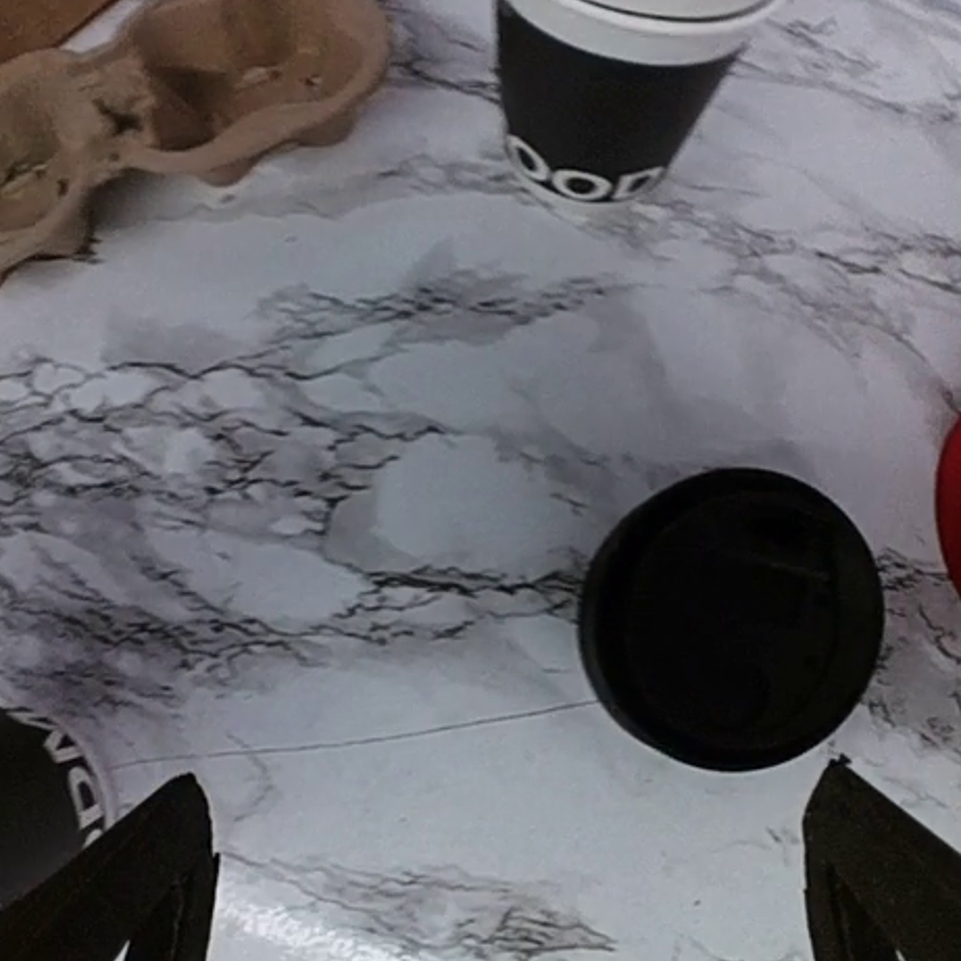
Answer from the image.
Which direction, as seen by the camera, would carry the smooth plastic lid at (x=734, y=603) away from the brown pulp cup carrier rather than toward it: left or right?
right
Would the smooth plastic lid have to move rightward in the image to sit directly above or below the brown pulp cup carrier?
no
